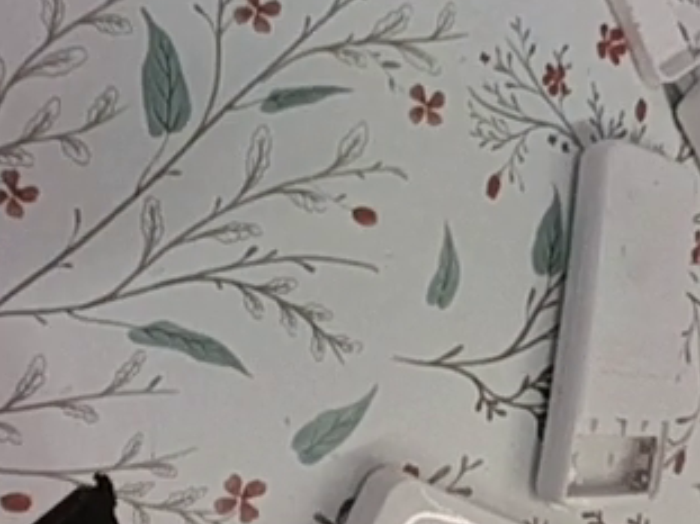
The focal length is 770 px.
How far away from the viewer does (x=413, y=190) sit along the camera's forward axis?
23.7 cm

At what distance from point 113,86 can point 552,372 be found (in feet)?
0.56

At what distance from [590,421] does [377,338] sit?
8.2cm

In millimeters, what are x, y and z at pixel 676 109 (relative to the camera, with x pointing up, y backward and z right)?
(61, -292, 135)

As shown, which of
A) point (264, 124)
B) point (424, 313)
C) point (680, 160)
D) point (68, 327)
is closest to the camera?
point (68, 327)

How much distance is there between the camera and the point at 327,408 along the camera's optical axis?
0.735ft

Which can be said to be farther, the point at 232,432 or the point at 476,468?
the point at 476,468

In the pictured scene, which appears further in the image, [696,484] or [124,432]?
[696,484]

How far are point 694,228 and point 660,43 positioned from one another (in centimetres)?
7.9

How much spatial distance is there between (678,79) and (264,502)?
0.23m

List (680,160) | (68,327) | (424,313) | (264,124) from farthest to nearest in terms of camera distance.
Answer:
(680,160) > (424,313) > (264,124) > (68,327)

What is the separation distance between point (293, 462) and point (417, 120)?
11.1 cm

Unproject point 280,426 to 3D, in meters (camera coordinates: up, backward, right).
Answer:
(-0.047, -0.217, -0.020)

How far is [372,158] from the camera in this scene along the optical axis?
23.1 centimetres

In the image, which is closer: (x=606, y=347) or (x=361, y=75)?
(x=361, y=75)

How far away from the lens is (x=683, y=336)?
0.968 ft

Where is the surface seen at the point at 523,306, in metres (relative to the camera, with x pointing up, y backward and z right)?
(-0.016, -0.256, 0.058)

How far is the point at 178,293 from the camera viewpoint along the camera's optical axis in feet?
0.67

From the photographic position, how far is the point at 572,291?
257 millimetres

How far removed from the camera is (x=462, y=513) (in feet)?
0.73

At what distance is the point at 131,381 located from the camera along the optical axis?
0.20 meters

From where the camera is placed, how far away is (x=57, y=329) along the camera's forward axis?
18.9 cm
